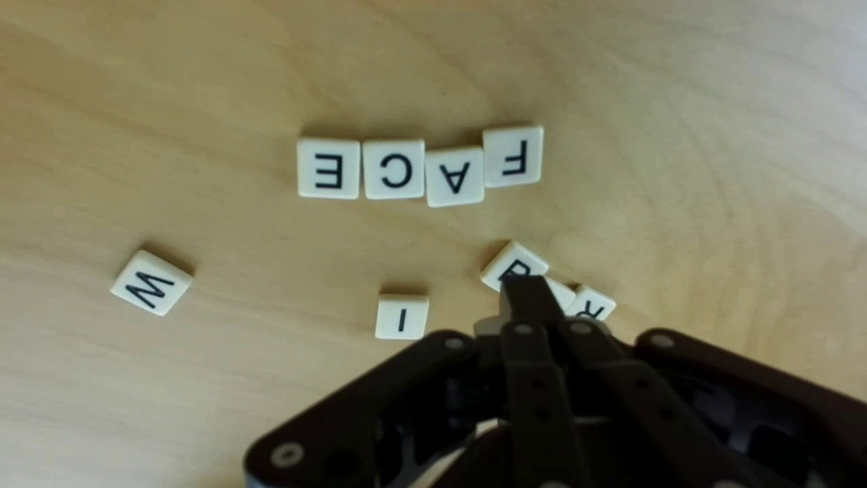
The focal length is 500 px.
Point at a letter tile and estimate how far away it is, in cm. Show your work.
Pixel: (394, 171)
Edges: (364, 171), (424, 168)
Size in pixels = sqrt((424 - 364)**2 + (171 - 168)**2) = 60 px
True size ~ 1.9 cm
Depth = focal length * true size / size in pixels = 500 * 1.9 / 60 = 15.8 cm
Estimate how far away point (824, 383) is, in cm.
24.8
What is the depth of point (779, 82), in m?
0.161
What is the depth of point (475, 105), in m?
0.151
